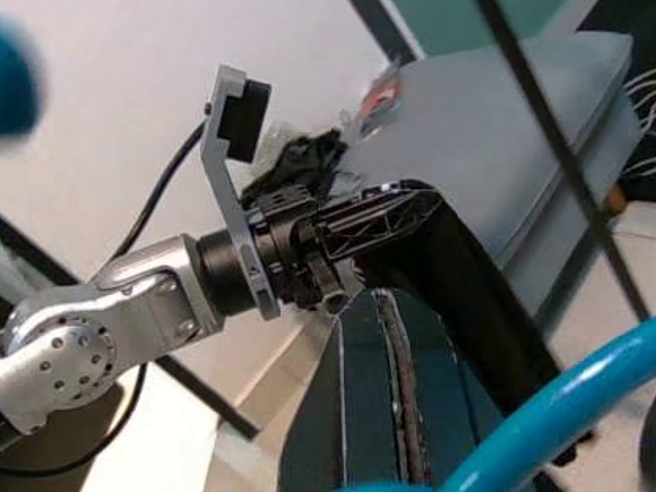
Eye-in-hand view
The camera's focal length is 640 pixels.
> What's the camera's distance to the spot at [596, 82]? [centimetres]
90.1 cm
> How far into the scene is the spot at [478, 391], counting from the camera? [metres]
0.079 m
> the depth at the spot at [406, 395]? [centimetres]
7.6 cm
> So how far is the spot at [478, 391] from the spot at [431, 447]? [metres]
0.012 m
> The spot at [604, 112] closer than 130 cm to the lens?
yes
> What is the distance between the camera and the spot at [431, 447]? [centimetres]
7.0 cm
